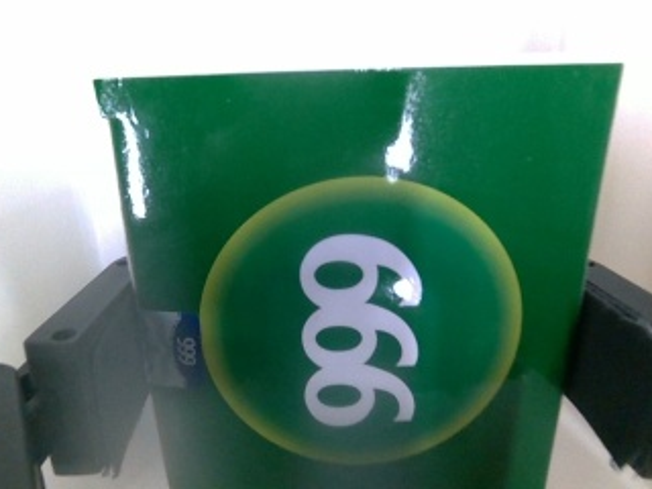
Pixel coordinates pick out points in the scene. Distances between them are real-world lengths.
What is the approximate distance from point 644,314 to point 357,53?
106mm

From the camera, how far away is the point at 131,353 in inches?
3.05

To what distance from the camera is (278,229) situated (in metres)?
0.071

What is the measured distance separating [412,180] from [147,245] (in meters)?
0.044

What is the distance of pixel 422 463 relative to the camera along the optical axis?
0.274ft

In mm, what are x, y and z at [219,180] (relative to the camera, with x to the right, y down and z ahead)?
(-17, -10, 69)

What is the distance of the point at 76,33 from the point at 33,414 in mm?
123

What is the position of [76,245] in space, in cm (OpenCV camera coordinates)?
(-9.3, 0.0, 16.0)

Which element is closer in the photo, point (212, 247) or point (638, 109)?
point (212, 247)

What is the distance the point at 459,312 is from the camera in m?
0.075

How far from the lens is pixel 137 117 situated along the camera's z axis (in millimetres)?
65

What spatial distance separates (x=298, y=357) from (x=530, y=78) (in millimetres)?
57

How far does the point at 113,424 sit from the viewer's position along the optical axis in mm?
71

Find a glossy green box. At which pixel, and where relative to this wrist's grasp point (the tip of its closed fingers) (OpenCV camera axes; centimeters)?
(365, 184), offset (0.2, -1.8, -4.4)

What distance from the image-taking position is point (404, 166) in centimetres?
6.8

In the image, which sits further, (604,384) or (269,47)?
(269,47)

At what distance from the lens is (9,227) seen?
157 mm

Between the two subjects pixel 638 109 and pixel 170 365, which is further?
pixel 638 109
